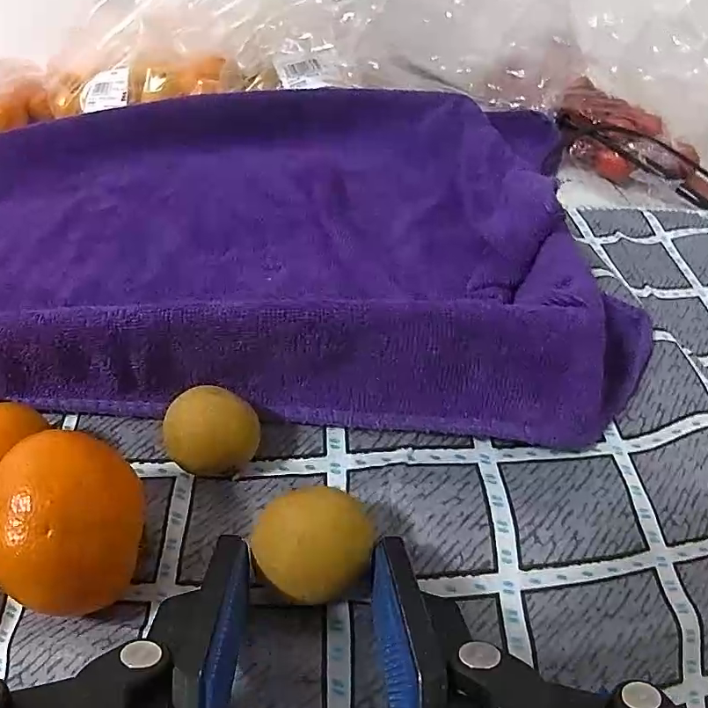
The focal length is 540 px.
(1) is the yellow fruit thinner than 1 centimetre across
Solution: No
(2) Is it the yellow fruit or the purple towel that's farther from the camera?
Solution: The purple towel
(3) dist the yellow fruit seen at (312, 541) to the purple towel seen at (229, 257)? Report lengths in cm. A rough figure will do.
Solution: Approximately 14 centimetres
